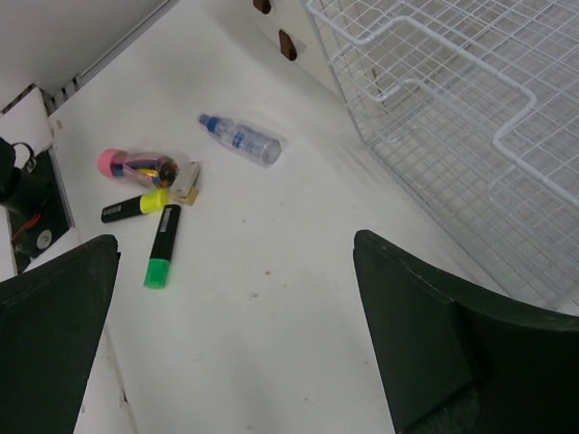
Depth from the camera, the bottle as reference: is the rack at (455, 51) farther or closer? closer
Which way, up or down in the image, would the rack at (455, 51) have to slide to end up at the pink tube? down
Going by the photo, to move the pink tube to where the rack at (455, 51) is, would you go right or left? right
To put the pink tube where the bottle is, should it go right or left in the photo? right
Does the bottle stay within the width that fits between gripper fingers opened to 7 cm? Write 1 for yes and 0 for no. 1
